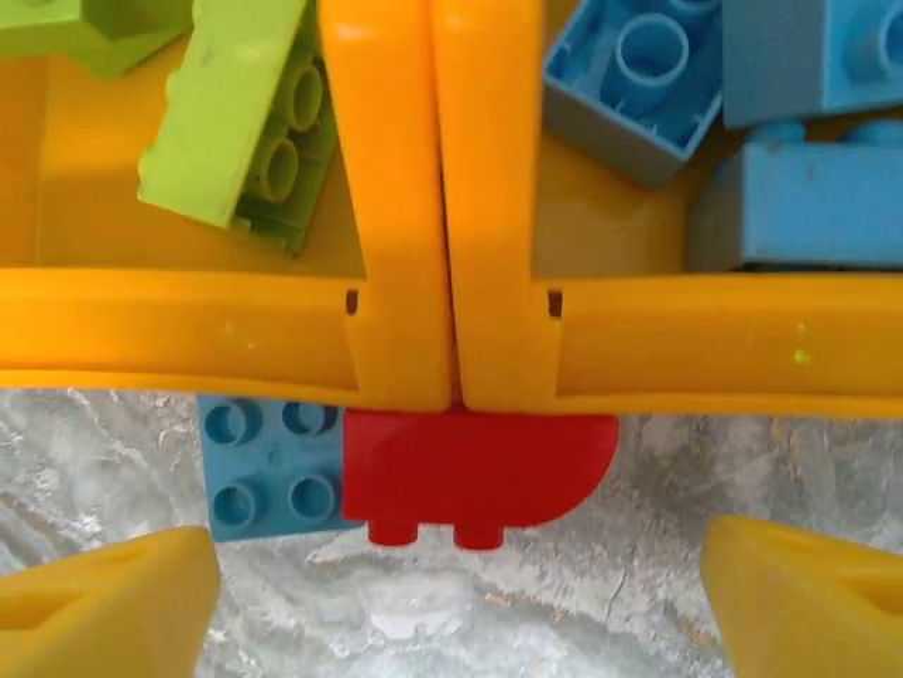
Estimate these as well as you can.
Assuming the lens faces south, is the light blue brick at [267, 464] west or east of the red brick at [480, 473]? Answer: east
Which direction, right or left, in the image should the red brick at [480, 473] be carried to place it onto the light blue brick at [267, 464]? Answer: left
